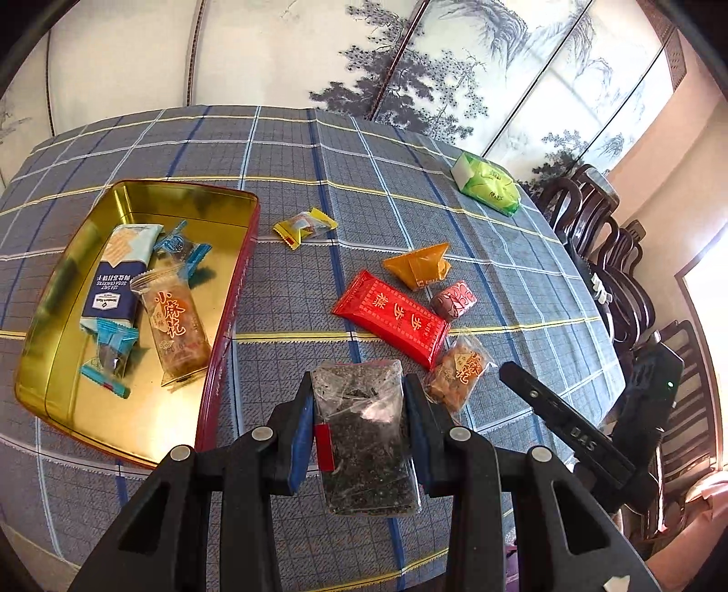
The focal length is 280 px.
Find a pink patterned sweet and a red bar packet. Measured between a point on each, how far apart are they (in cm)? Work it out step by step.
Pink patterned sweet: at (455, 300), depth ≈ 28.4 cm
Red bar packet: at (393, 318), depth ≈ 26.1 cm
Gap in the image plane ≈ 7.1 cm
Depth gap = 28.4 - 26.1 = 2.3 cm
Straight-line distance = √(gap in the image plane² + depth gap²) = √(7.1² + 2.3²) = 7.5 cm
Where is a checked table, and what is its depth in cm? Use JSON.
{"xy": [500, 227], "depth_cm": 47.0}
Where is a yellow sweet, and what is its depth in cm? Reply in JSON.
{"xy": [302, 227], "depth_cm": 26.7}
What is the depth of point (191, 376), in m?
0.179
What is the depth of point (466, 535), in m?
0.040
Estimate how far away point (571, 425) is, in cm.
13.1
